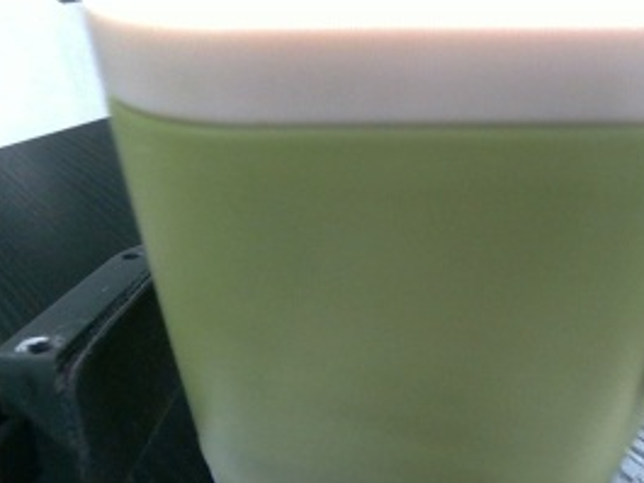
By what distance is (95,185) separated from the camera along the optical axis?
0.283m

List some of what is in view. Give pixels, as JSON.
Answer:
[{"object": "container", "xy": [431, 292]}]

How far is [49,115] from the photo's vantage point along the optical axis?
1.794 m

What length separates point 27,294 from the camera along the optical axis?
214 millimetres

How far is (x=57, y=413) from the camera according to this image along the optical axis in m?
0.065

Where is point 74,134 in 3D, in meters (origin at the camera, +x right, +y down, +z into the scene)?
(-0.151, -0.066, 0.339)

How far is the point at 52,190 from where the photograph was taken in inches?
11.12

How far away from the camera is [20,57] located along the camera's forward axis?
1670 millimetres

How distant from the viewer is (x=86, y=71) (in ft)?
5.882

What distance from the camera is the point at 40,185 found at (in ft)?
0.940
